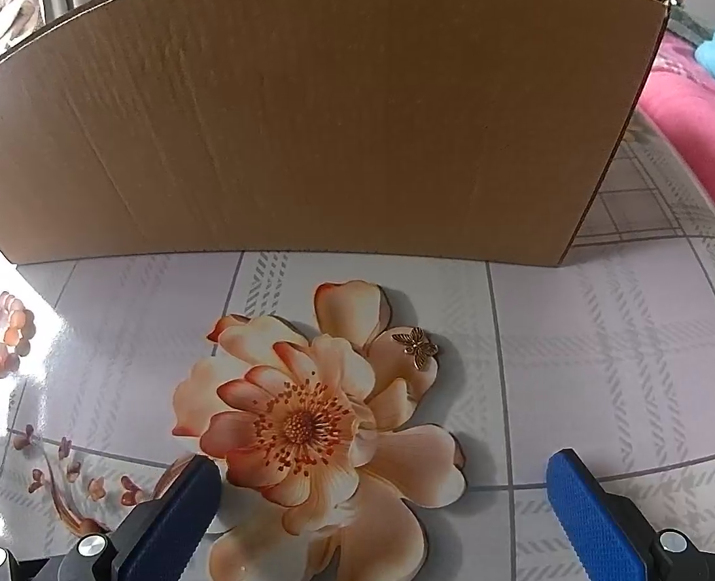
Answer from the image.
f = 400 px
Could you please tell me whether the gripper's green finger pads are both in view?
Both finger pads are in view, but they are blue rather than green.
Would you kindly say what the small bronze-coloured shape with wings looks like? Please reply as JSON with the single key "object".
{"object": "butterfly"}
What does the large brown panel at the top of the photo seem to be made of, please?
Corrugated cardboard, it seems.
Let me know the depth of the spot @ <418, 346>. (in m) Number only.
0.123
